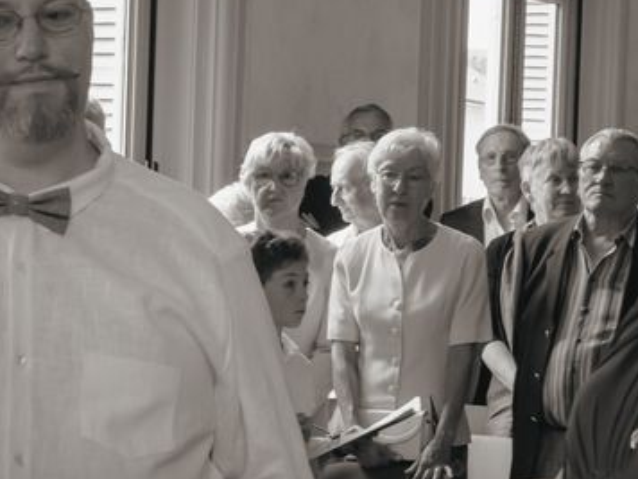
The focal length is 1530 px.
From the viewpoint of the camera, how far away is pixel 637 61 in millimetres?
10184

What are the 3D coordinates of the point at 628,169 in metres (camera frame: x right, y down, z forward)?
(0.90, -0.20, 4.43)

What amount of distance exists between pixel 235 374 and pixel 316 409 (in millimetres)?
2655

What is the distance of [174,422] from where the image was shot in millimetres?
1845

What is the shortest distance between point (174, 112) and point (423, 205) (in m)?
2.23

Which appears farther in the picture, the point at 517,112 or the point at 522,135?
the point at 517,112

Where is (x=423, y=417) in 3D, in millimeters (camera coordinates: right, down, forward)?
(305, 515, 4466)

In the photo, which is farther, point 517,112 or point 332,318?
point 517,112

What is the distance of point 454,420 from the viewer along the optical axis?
4.57 metres

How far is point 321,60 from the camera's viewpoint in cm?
734

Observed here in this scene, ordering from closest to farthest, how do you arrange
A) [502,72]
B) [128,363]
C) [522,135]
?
[128,363]
[522,135]
[502,72]

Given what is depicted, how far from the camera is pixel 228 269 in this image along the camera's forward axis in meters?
1.91

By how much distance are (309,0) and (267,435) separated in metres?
5.52

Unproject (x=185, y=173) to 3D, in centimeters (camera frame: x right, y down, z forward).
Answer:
(-58, -29, 670)

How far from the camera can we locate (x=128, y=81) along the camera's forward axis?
6.64 metres

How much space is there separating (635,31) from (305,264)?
674 cm

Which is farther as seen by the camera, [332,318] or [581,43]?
[581,43]

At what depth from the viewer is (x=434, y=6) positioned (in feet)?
25.6

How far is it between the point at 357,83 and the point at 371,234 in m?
2.82

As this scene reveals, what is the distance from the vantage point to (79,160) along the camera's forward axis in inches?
76.5

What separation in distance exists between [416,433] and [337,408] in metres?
0.34

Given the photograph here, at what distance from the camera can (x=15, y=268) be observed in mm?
1837

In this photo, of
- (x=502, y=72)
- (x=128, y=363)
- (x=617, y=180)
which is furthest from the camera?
(x=502, y=72)
